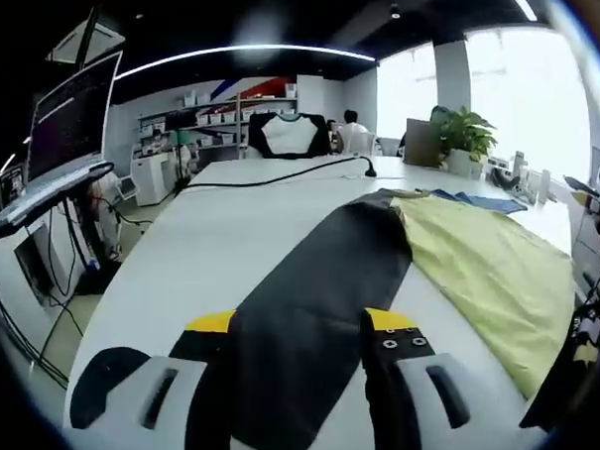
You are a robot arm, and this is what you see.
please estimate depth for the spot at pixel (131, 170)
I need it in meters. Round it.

1.55 meters.

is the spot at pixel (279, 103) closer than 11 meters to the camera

yep

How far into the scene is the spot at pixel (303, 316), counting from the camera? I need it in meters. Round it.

Estimated at 0.14 meters.

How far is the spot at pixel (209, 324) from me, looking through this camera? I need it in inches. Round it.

Approximately 4 inches.

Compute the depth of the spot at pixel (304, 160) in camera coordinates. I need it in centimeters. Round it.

The depth is 92 centimeters.

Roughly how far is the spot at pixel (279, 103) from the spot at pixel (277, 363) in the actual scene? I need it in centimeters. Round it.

That's roughly 542 centimeters.

